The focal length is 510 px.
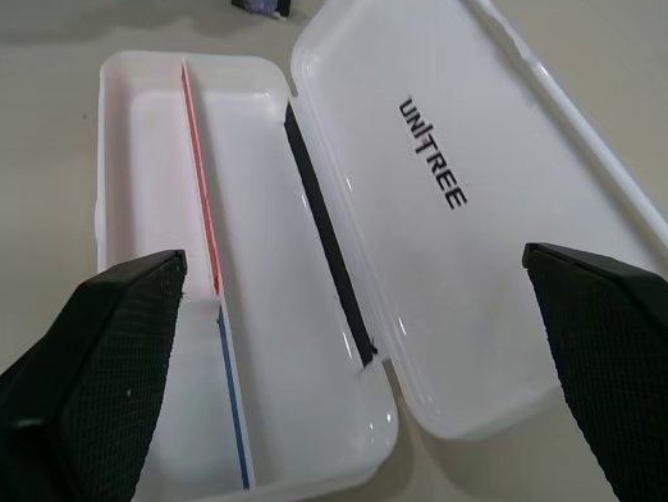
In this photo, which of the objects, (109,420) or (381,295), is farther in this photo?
(381,295)

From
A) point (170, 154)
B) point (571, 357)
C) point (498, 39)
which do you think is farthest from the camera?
point (170, 154)

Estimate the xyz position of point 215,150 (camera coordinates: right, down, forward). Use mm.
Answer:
(-56, -48, 237)

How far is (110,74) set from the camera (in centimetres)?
22.6

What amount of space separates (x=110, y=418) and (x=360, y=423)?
122 millimetres

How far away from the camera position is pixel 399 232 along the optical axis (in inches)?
7.14

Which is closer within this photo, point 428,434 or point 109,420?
point 109,420

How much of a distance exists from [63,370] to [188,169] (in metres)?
0.17

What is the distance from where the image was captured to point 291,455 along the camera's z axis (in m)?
0.16

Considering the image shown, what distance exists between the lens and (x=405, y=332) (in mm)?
171

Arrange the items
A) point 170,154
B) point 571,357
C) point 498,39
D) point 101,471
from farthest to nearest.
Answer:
point 170,154 > point 498,39 > point 571,357 > point 101,471

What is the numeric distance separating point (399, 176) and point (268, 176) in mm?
77

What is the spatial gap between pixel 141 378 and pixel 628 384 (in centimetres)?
7.1

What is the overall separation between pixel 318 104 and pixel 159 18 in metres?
0.13

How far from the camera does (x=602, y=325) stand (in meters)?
0.08

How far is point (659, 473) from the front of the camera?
0.216ft

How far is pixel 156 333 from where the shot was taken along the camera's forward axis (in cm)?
8.5

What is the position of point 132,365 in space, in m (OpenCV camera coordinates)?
(-0.030, 0.017, 0.074)

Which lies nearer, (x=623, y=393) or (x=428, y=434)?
(x=623, y=393)

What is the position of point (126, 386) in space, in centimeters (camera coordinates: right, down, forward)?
(-2.9, 1.9, 7.1)

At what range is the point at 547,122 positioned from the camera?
0.15 metres

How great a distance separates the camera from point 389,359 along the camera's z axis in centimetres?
18.4

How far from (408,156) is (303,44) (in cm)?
9.6
